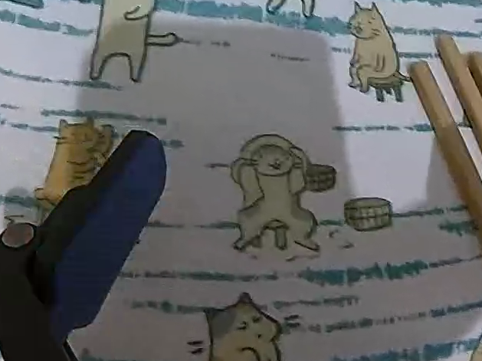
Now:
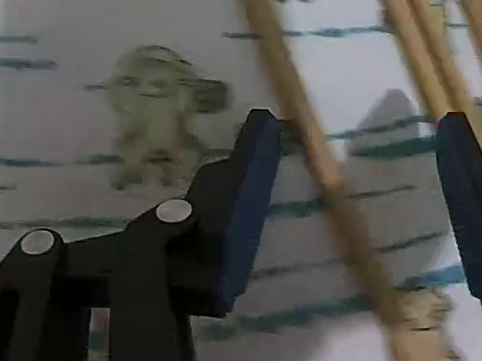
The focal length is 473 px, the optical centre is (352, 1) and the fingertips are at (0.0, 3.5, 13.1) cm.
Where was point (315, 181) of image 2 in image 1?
[407, 249]
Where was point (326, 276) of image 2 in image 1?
[411, 328]
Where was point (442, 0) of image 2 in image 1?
out of view
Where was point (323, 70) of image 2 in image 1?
[415, 158]
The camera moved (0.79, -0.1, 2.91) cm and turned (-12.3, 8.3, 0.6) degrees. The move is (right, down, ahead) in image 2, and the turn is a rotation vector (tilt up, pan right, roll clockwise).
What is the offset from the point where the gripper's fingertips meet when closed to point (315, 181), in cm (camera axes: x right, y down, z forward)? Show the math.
Same point in image 1: (407, 249)
Lens distortion: too large to triangulate
Depth by eye ≈ 12.9 cm
Right of the camera ≈ -1.1 cm
Down from the camera ≈ 5.2 cm
From the fingertips = (right, down, depth) − fingertips = (-1.1, 5.2, 12.9) − (0.0, 3.5, 13.1) = (-1.1, 1.7, -0.2) cm
Would closing now pinch that exact spot? maybe
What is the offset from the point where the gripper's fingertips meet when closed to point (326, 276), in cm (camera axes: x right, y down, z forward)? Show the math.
Same point in image 1: (411, 328)
Lens distortion: too large to triangulate
Depth by eye ≈ 11.4 cm
Right of the camera ≈ -0.7 cm
Down from the camera ≈ 7.5 cm
From the fingertips = (right, down, depth) − fingertips = (-0.7, 7.5, 11.4) − (0.0, 3.5, 13.1) = (-0.7, 4.0, -1.7) cm
Would closing now pinch that exact spot? no
